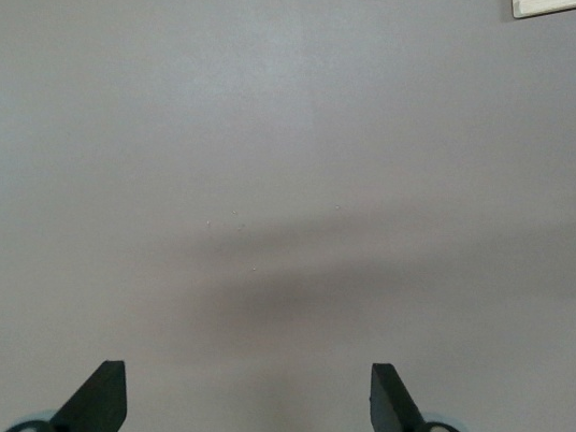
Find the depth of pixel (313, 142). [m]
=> The camera is 0.533 meters from pixel (313, 142).
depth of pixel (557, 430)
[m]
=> Maybe 0.614 meters.
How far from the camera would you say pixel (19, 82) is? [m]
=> 0.516 meters from the camera.
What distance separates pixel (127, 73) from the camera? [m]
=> 0.514 meters.
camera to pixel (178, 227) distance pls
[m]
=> About 0.555 meters from the camera.
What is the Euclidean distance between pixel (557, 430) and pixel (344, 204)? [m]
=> Best guess: 0.462 meters.
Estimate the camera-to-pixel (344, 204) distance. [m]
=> Estimated at 0.549 meters.
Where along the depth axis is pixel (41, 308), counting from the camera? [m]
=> Maybe 0.578 meters.
